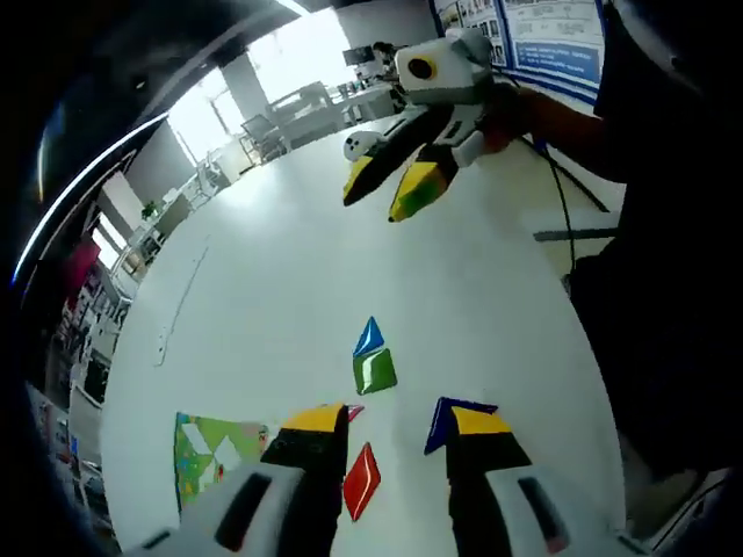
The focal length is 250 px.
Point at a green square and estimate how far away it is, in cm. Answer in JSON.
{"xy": [374, 371], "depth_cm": 19.0}
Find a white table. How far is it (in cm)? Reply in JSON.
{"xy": [267, 267], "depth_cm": 31.6}
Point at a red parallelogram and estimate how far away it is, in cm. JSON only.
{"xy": [361, 482], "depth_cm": 14.1}
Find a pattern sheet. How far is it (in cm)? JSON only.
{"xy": [215, 447], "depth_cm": 15.5}
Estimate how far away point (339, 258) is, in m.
0.280
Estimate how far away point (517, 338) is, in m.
0.173
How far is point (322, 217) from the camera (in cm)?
34.6
